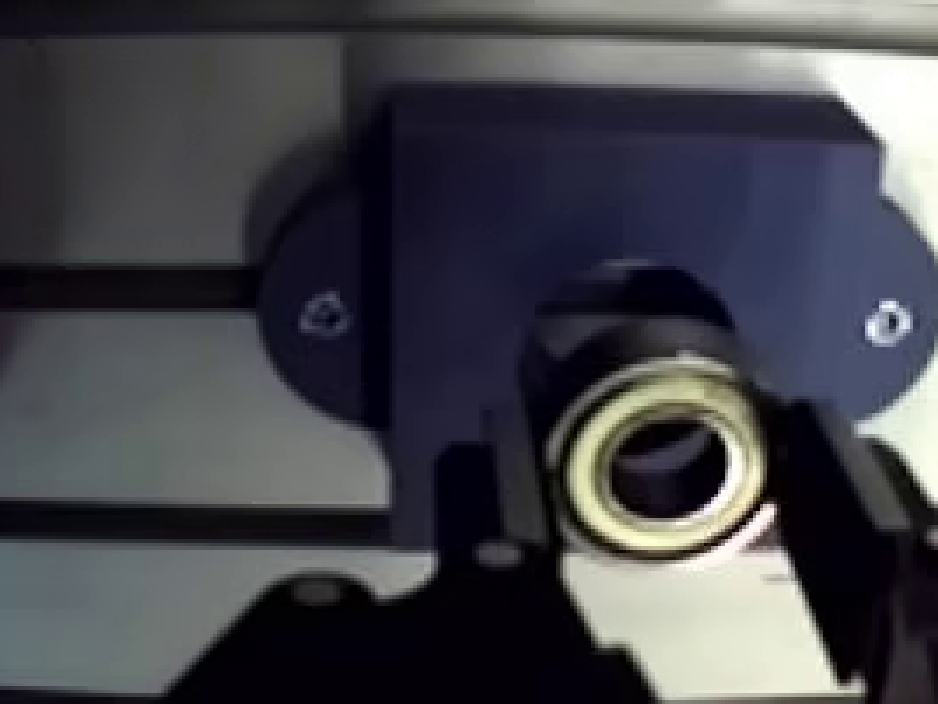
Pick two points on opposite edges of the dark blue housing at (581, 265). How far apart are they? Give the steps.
True span ~ 10.4 cm
Opposite edges: (266, 356), (881, 180)
Span in the image = sqrt((881 - 266)**2 + (356 - 180)**2) = 640 px
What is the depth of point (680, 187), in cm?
19.7
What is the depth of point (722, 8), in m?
0.214
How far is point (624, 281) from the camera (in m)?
0.199
